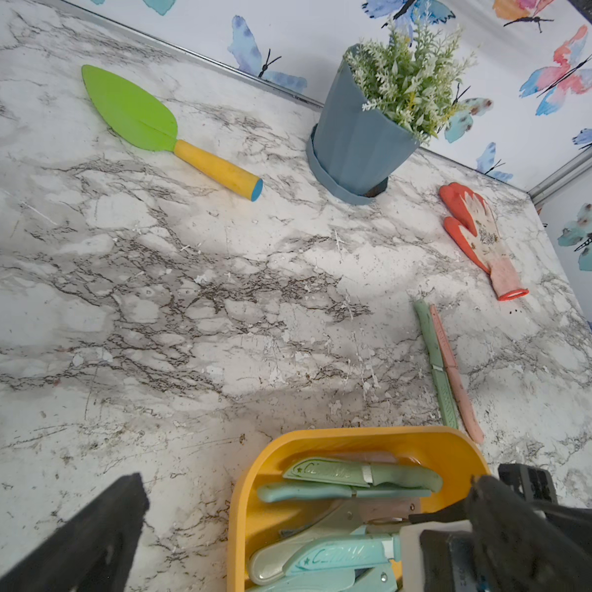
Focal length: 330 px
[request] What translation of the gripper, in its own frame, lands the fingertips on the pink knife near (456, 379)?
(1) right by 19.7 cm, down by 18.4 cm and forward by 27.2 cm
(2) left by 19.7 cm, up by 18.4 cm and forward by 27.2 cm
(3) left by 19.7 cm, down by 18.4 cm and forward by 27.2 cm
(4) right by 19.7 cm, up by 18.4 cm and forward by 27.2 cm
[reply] (1)
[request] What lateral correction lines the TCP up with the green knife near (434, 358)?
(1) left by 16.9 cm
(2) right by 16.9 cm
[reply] (2)
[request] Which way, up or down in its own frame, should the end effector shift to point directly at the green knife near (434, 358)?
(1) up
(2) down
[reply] (2)
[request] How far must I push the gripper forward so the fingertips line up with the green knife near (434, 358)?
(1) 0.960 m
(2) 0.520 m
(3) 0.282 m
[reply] (3)
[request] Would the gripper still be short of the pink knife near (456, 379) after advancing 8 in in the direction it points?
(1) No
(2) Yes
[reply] (2)
